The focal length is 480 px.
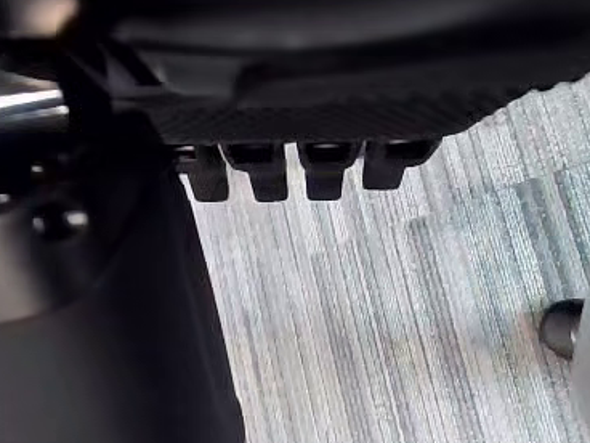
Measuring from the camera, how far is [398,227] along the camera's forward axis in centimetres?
61.5

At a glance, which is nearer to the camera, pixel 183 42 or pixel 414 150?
pixel 183 42

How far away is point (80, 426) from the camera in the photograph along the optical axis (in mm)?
45

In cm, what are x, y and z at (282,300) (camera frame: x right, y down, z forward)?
(-1.6, 11.2, 66.3)

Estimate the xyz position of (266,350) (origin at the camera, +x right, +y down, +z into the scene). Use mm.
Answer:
(-39, 182, 660)

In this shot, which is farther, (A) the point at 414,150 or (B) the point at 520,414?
(B) the point at 520,414

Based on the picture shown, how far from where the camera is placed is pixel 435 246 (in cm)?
59.1

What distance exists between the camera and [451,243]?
0.585 meters

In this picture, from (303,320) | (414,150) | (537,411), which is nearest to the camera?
(414,150)

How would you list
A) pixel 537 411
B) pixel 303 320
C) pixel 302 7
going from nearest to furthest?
pixel 302 7 < pixel 537 411 < pixel 303 320

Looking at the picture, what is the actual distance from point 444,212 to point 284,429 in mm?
353

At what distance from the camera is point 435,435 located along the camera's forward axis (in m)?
0.558

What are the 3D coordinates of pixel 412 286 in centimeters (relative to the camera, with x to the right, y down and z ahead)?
(14.5, 8.1, 59.5)

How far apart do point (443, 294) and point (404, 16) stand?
1.862 feet

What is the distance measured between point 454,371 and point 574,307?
14.5 cm

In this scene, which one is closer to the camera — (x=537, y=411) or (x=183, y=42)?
(x=183, y=42)

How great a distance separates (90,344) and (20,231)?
0.48 inches

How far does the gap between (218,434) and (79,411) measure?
0.021 meters

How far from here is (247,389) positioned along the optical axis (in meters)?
0.662

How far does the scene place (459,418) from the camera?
551 mm

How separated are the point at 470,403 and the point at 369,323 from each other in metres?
0.147

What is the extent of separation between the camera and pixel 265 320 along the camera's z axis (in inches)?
26.33

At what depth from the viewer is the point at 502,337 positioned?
1.793 feet
